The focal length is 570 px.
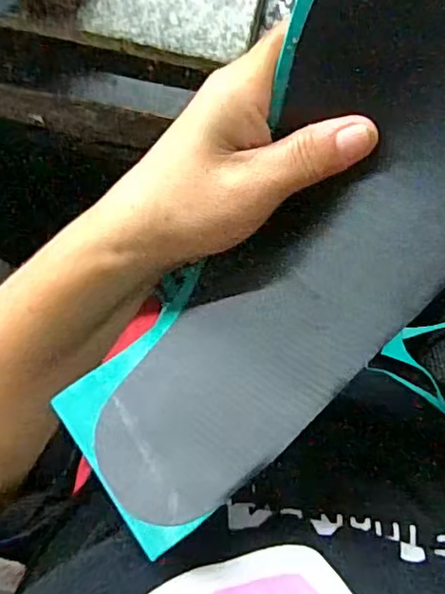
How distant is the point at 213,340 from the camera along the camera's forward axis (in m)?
0.251

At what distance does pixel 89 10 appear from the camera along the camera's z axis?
0.311m

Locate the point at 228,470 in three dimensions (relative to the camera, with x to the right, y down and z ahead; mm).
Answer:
(5, 66, 227)

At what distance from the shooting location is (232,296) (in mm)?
249

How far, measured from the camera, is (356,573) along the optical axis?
0.779 ft

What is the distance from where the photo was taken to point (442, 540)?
11.00 inches

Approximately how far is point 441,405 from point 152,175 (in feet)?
0.827

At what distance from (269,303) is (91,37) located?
0.185 meters

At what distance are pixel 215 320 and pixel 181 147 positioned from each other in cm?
7.5

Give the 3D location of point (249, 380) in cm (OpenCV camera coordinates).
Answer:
(1.3, 3.3, 23.7)

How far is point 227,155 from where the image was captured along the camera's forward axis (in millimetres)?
218

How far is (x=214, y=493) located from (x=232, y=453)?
1.6cm

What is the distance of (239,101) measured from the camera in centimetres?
20.8

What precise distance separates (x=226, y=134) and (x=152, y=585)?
172 mm

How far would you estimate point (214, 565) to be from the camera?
0.782ft

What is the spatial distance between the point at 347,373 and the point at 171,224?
3.53 inches

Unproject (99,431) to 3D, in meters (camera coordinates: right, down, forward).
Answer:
(-0.049, 0.055, 0.257)

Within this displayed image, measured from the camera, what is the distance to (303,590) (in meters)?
0.234
